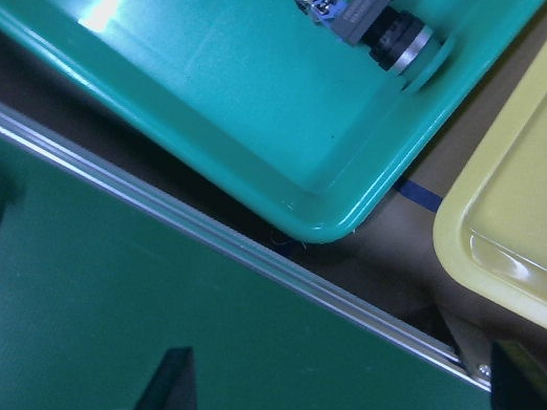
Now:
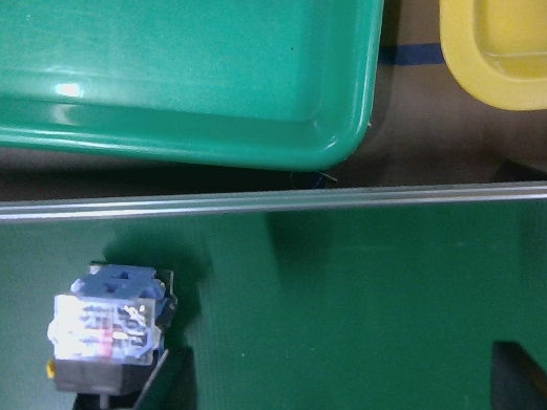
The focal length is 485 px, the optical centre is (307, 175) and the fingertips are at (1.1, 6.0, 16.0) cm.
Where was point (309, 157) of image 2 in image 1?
[295, 229]
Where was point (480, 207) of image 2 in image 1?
[380, 342]
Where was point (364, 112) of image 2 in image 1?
[355, 221]
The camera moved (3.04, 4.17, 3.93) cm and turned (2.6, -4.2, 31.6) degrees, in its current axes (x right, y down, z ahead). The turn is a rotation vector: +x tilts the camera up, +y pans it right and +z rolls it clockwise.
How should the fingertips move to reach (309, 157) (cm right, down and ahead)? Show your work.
Match in image 1: (295, 229)
Lens distortion: small
With the camera's turn undone = (295, 229) rotated by (-2.6, 4.2, -31.6) degrees = (365, 239)
Parallax in y = 239 - 157 = 82 px
Pixels from centre = 239 - 175 = 64 px
Depth = (focal length × move down - pixels from centre × move ahead) / parallax = (485 × 4.17 - 64 × 3.93) / 82 = (2022.45 - 251.52) / 82 = 1770.93 / 82 = 21.6 cm
Right of the camera = (x - centre x) × depth / focal length = (309 - 307) × 21.6 / 485 = 0.1 cm
Down from the camera = (y - centre y) × depth / focal length = (157 - 175) × 21.6 / 485 = -0.8 cm
Offset = (right, down, depth) - fingertips = (0.1, -0.8, 21.6) - (1.1, 6.0, 16.0) = (-1.0, -6.8, 5.6) cm
Is that point where the fingertips would close? no
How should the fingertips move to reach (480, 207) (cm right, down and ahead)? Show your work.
Match in image 1: (380, 342)
Lens distortion: small
With the camera's turn undone = (380, 342) rotated by (-2.6, 4.2, -31.6) degrees = (502, 294)
Parallax in y = 294 - 207 = 87 px
Pixels from centre = 294 - 175 = 119 px
Depth = (focal length × move down - pixels from centre × move ahead) / parallax = (485 × 4.17 - 119 × 3.93) / 87 = (2022.45 - 467.67) / 87 = 1554.78 / 87 = 17.9 cm
Right of the camera = (x - centre x) × depth / focal length = (480 - 307) × 17.9 / 485 = 6.4 cm
Down from the camera = (y - centre y) × depth / focal length = (207 - 175) × 17.9 / 485 = 1.2 cm
Offset = (right, down, depth) - fingertips = (6.4, 1.2, 17.9) - (1.1, 6.0, 16.0) = (5.3, -4.8, 1.9) cm
Is that point where the fingertips would close? no
